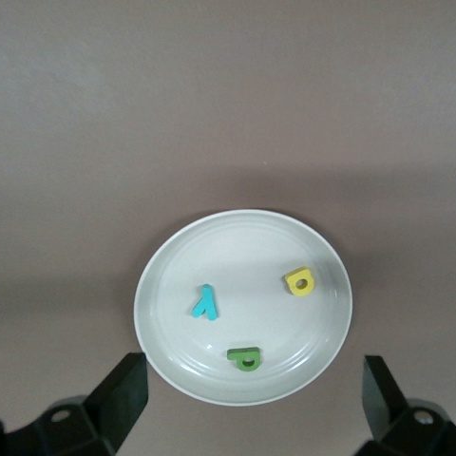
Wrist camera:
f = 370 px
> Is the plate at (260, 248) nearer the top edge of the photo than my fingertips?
yes
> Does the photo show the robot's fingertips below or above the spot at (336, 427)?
above
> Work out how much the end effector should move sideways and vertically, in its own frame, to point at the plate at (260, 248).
0.008 m left, 0.021 m up
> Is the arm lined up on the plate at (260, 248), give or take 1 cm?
no
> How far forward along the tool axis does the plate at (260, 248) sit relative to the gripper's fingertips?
approximately 0.181 m
